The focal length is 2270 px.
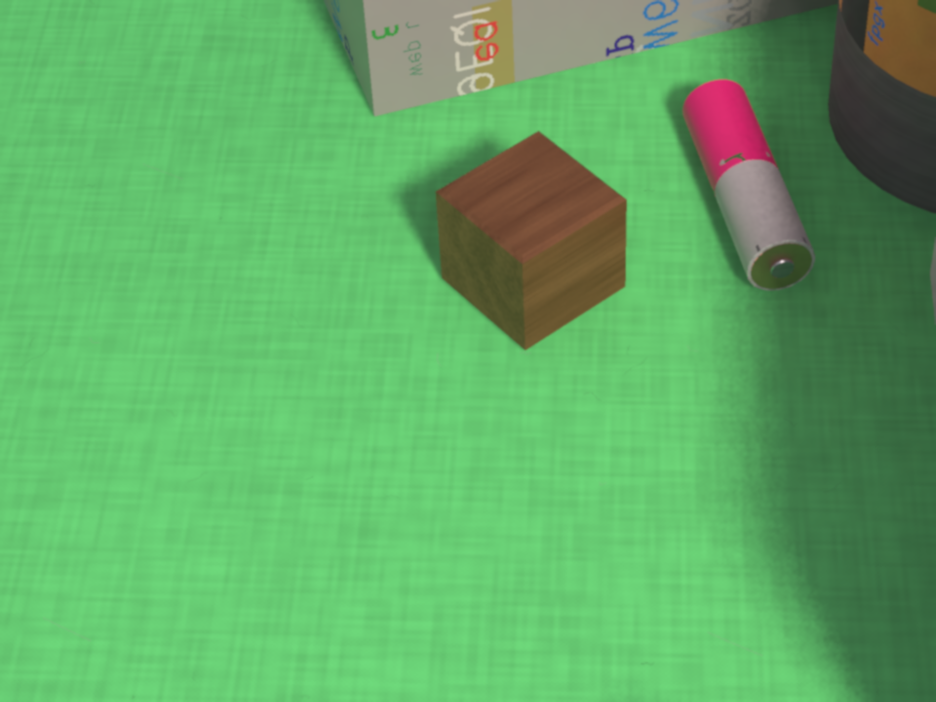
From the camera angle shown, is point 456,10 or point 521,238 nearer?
point 521,238

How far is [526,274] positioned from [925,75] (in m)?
0.116

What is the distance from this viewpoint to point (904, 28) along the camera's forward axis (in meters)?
0.578

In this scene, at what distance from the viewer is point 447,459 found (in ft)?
1.848

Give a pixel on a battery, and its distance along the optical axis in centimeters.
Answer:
[748,185], 59.9 centimeters

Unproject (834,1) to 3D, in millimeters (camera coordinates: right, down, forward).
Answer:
(108, -103, 672)

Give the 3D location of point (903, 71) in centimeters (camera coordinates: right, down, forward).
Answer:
(11.2, -7.2, 58.8)

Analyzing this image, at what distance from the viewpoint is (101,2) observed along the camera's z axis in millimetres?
689

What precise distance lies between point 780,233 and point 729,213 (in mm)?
19

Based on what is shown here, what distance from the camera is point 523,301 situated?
0.571 metres

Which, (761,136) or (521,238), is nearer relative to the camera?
(521,238)

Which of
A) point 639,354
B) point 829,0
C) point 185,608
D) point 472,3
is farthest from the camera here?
point 829,0

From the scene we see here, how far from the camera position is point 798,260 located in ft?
1.935

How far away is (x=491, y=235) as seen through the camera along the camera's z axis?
22.35 inches

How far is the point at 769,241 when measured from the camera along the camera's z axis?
58.5 centimetres

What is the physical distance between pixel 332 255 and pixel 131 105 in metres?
0.088

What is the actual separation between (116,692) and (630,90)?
0.239 m

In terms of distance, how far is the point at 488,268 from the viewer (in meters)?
0.578
